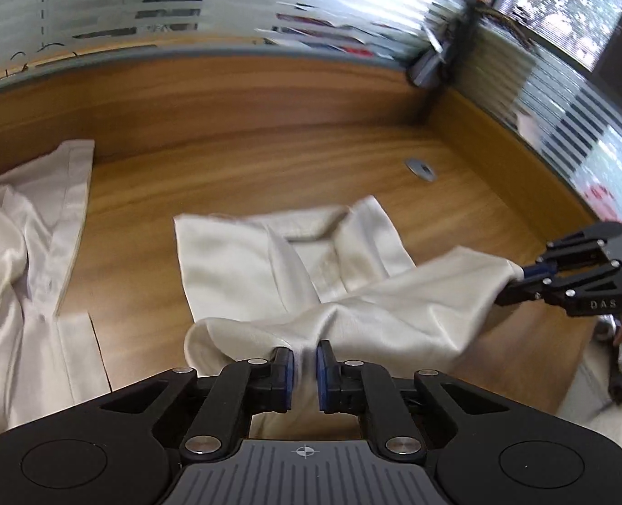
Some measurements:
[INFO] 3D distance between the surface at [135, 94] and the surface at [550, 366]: 65cm
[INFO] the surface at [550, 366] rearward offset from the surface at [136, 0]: 11cm
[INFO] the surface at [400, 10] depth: 44cm
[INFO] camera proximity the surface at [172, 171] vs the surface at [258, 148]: the surface at [172, 171]
